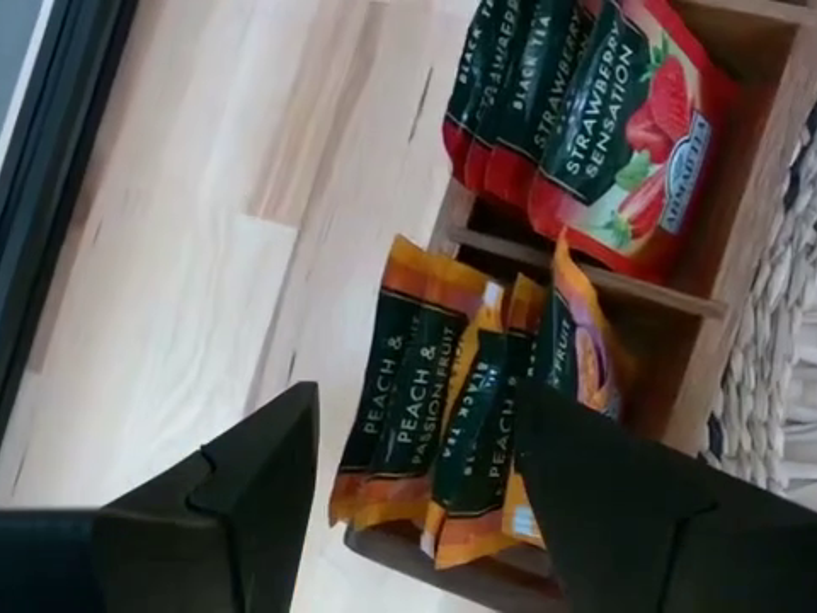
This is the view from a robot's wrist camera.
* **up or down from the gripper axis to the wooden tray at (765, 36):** up
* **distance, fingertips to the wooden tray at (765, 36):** 13.6cm
